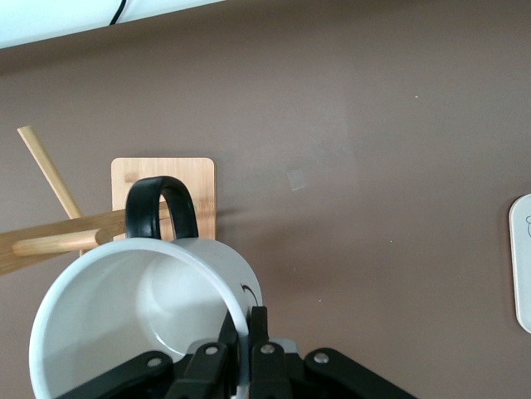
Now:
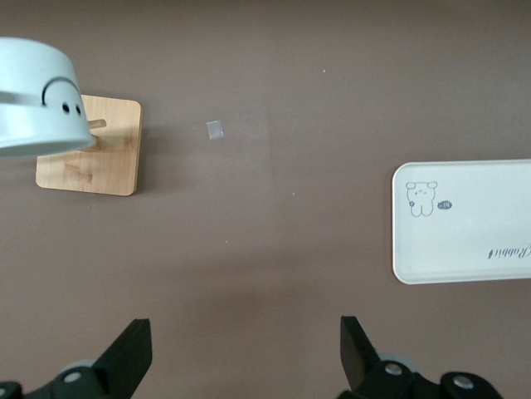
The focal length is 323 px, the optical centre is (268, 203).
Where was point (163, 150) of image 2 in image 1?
[242, 208]
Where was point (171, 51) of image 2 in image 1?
[240, 97]
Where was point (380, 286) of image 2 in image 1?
[502, 338]
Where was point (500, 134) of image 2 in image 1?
out of view
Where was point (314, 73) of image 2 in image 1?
[405, 101]
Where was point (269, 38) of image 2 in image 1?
[348, 68]
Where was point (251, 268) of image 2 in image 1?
[350, 327]
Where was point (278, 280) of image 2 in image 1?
[381, 339]
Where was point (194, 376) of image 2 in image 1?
out of view
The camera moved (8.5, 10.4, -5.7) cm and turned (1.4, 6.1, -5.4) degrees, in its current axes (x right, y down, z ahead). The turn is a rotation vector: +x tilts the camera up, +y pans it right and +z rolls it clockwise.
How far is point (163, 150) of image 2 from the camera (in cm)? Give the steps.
In image 1: (242, 208)
Lens distortion: small
Without the rotation = (242, 208) rotated by (-1.4, -6.1, 5.4) degrees = (206, 212)
Parallax in y = 212 − 150 = 62 px
Pixels from centre = 212 − 203 = 9 px
Depth = (focal length × move down − pixels from centre × move ahead) / parallax = (323 × 10.4 − 9 × (-5.7)) / 62 = (3359.2 − (-51.3)) / 62 = 3410.5 / 62 = 55.0 cm
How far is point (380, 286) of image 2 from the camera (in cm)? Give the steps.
In image 1: (502, 338)
Lens distortion: small
Without the rotation = (502, 338) rotated by (-1.4, -6.1, 5.4) degrees = (442, 357)
Parallax in y = 357 − 286 = 71 px
Pixels from centre = 357 − 203 = 154 px
Depth = (focal length × move down − pixels from centre × move ahead) / parallax = (323 × 10.4 − 154 × (-5.7)) / 71 = (3359.2 − (-877.8)) / 71 = 4237 / 71 = 59.7 cm
